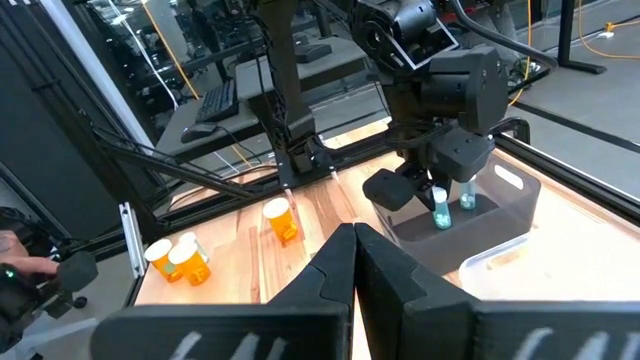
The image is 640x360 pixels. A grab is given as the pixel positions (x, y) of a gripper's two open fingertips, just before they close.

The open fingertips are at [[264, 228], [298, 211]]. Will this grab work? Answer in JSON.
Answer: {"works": true}

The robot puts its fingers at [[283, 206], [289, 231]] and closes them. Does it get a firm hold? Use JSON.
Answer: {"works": true}

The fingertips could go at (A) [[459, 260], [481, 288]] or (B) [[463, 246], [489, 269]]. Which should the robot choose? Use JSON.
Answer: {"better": "A", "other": "blocked"}

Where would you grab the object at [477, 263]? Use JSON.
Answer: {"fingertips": [[465, 255], [491, 284]]}

